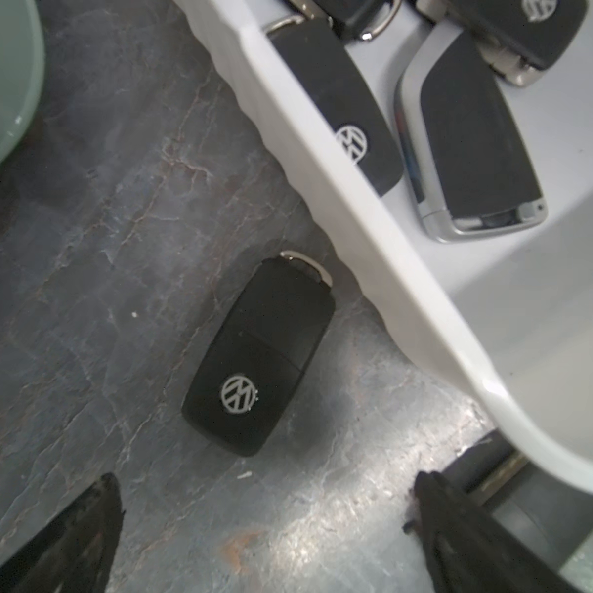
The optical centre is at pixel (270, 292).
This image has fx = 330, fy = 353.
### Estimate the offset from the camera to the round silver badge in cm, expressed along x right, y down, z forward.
(-1.0, 3.0, 11.2)

